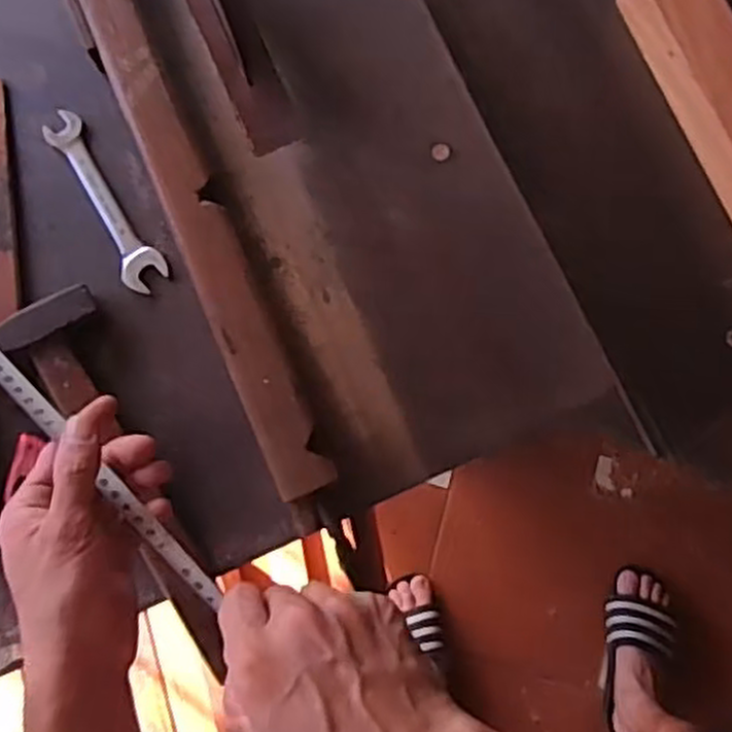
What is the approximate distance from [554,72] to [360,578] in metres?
0.894

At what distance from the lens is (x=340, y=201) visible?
606 mm

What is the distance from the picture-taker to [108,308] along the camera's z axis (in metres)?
0.575

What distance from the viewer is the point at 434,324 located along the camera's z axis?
1.966 feet

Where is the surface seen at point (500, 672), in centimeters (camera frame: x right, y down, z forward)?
(21.6, 48.4, 133.1)

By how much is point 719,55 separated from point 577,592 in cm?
97.0

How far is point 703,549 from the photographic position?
4.417 feet

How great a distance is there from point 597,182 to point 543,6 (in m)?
0.161

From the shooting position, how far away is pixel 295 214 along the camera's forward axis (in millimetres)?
603

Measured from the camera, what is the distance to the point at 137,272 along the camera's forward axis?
58.8 cm

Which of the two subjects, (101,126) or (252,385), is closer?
(252,385)

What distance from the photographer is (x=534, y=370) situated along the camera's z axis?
23.47 inches

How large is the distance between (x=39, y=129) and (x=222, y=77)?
0.483 ft

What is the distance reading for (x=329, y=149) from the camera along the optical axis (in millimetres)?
612

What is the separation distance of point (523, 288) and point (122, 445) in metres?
0.311

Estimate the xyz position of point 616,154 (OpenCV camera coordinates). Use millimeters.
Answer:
(217, -186, 676)

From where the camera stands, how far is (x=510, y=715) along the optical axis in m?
1.320

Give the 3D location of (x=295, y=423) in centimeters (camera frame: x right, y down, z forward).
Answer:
(-4.7, 3.6, 53.8)

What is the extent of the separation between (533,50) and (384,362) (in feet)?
1.020
